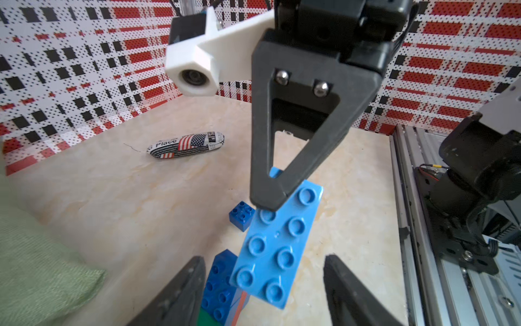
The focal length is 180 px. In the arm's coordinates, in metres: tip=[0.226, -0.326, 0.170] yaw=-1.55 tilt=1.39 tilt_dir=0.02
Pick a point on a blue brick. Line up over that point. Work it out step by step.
Blue brick: at (272, 250)
Going straight down, the gripper lands at: (263, 264)
Gap right in the image ≈ 0.005 m
Gap up in the image ≈ 0.004 m
Image right, in the arm's axes = (cos(yaw), sin(yaw)) = (cos(-1.55), sin(-1.55)) = (0.021, -1.000)
Image up, in the arm's axes = (-sin(yaw), cos(yaw)) = (1.000, 0.021)
Move = gap right × image right + gap up × image up = 0.005 × (0.021, -1.000) + 0.004 × (1.000, 0.021) = (0.004, -0.005) m
Target = tip + move = (0.226, -0.326) + (0.004, -0.005) = (0.230, -0.331) m
Distance to move = √(0.004² + (-0.005)²) = 0.006 m
Already lined up (within 0.02 m)? 0.006 < 0.02, so yes
